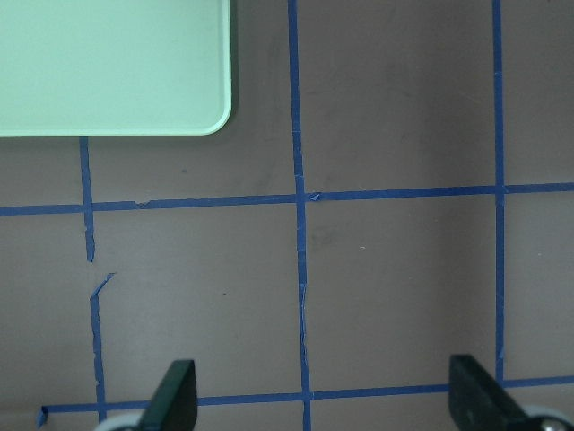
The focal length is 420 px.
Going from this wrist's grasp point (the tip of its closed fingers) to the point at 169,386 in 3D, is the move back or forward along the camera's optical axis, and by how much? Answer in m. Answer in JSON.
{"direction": "back", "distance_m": 0.035}

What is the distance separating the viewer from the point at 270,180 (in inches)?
18.93

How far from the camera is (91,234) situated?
47.8cm

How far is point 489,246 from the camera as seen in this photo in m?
0.496

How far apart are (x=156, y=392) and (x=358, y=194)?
390 mm

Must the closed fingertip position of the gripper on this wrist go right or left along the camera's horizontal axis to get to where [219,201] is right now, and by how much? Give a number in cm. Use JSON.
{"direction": "left", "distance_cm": 9.2}

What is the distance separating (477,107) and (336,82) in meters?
0.167

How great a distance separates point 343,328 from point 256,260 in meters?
0.131

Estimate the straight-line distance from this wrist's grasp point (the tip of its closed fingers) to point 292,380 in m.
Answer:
0.366

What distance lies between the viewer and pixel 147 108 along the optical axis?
467 millimetres

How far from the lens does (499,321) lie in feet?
1.652

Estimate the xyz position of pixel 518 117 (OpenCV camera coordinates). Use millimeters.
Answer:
(269, -117, 485)

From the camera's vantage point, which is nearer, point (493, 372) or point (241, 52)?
point (241, 52)

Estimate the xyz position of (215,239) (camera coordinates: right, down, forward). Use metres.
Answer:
(-0.084, 0.026, 0.483)

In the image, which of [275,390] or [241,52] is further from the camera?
[275,390]

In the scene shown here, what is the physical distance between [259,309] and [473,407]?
14.94 inches

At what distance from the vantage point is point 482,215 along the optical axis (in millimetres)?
493

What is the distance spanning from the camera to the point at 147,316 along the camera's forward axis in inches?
19.20

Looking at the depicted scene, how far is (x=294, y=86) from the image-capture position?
0.474 metres

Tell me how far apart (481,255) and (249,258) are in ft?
0.903

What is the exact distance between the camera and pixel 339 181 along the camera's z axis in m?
0.484

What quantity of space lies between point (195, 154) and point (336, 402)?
34.0 cm

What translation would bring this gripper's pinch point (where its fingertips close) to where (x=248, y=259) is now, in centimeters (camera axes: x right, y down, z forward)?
(-5.8, -0.8, 32.6)

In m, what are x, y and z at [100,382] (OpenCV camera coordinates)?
(-0.223, 0.195, 0.491)

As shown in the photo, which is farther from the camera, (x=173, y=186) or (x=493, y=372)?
(x=493, y=372)
